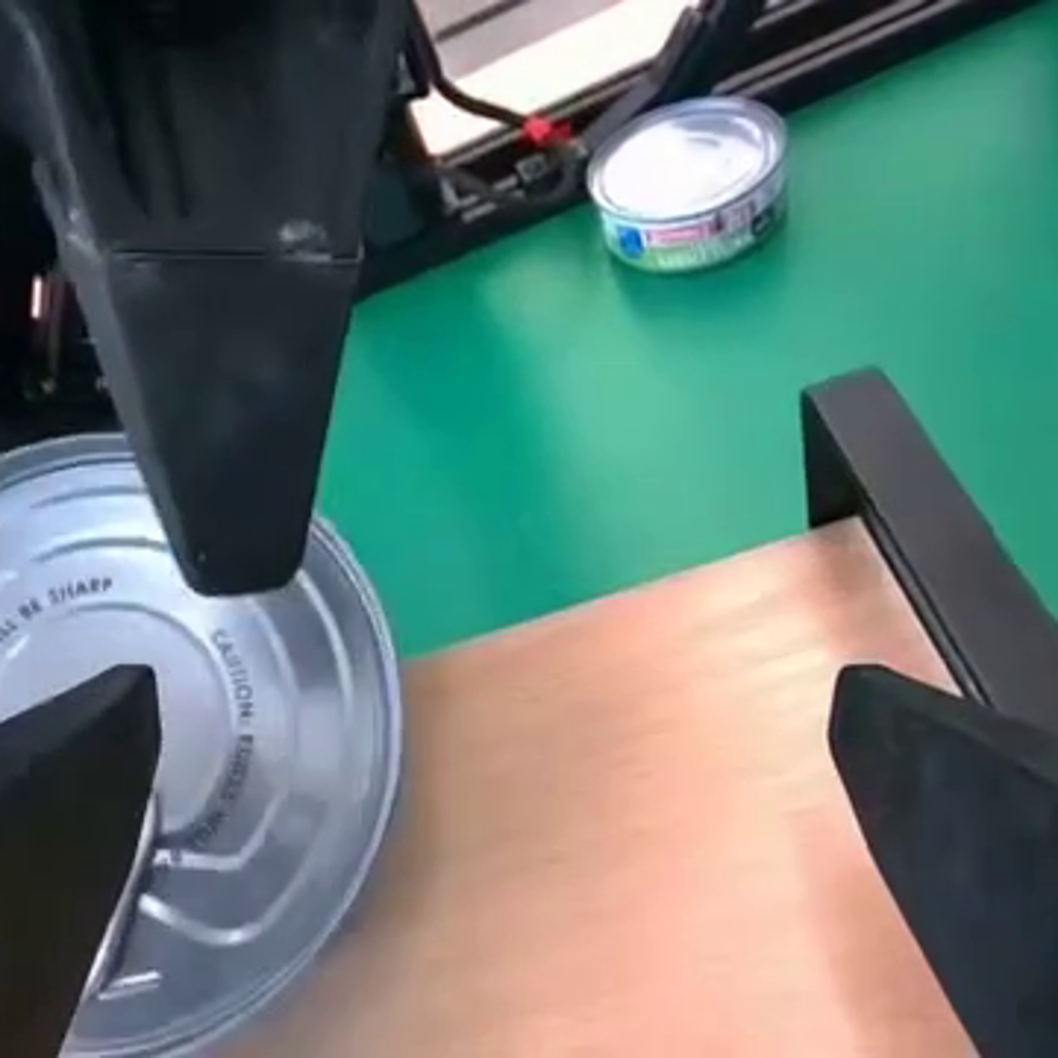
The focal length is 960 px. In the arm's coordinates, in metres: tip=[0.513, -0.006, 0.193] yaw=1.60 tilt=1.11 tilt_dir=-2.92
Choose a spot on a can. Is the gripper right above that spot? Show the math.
Can: pixel (236, 839)
Where the gripper would land: (592, 856)
Offset right in the image ≈ -0.048 m
Offset up in the image ≈ 0.001 m
Image right, in the arm's axes = (cos(yaw), sin(yaw)) = (cos(1.60), sin(1.60)) = (-0.029, 1.000)
Image up, in the arm's axes = (-sin(yaw), cos(yaw)) = (-1.000, -0.029)
Move = offset right × image right + offset up × image up = -0.048 × (-0.029, 1.000) + 0.001 × (-1.000, -0.029) = (0.000, -0.048) m
New position = tip + move = (0.513, -0.006) + (0.000, -0.048) = (0.513, -0.054) m
Distance to move = √(0.000² + (-0.048)²) = 0.048 m
Lined up (within 0.02 m)? 0.048 ≥ 0.02, so no
